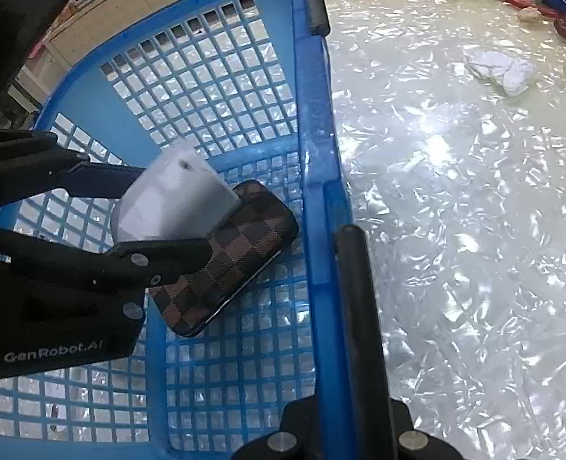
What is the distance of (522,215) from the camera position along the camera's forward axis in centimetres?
19.5

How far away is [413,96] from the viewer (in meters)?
0.268

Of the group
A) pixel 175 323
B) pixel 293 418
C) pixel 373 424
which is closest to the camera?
pixel 373 424

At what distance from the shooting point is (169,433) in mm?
208

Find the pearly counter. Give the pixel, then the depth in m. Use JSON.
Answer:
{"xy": [518, 258], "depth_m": 0.184}

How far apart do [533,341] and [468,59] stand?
243mm

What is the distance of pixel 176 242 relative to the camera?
157mm

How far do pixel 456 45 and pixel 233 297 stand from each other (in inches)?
11.47

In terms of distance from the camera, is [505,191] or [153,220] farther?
[505,191]

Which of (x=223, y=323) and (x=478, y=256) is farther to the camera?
(x=223, y=323)

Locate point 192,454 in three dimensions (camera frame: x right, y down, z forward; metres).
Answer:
(-0.063, 0.139, 0.196)

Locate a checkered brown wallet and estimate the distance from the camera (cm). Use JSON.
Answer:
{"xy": [228, 264], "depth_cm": 22.2}

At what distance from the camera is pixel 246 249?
0.223 meters

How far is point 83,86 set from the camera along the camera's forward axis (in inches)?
8.24

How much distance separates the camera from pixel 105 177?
0.175m

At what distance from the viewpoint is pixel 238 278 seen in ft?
0.714

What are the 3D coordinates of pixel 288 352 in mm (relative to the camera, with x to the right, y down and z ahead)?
(2, 72, 207)

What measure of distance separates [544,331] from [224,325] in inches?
7.76

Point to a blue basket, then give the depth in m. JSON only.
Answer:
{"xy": [222, 121], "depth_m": 0.253}

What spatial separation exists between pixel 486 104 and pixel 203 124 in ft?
0.704
